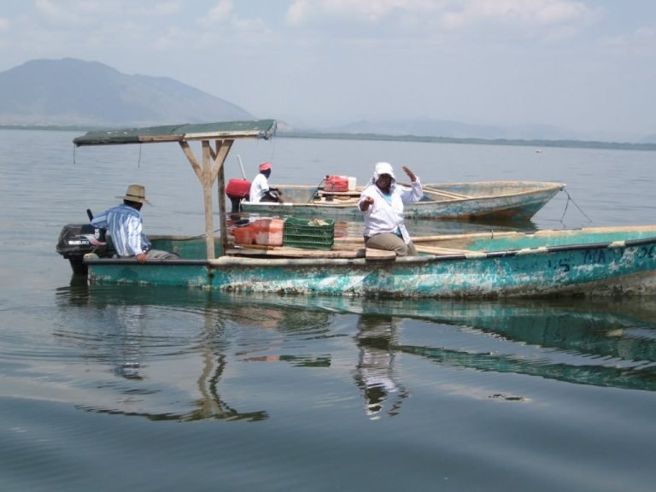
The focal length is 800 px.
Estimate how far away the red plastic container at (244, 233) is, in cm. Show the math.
Edge pixels: (232, 234), (254, 234)
Real size: about 34.0 cm
Size in the image = 254 - 232 = 22 px
Depth = focal length * real size / size in the image = 800 * 34.0 / 22 = 1236.4 cm
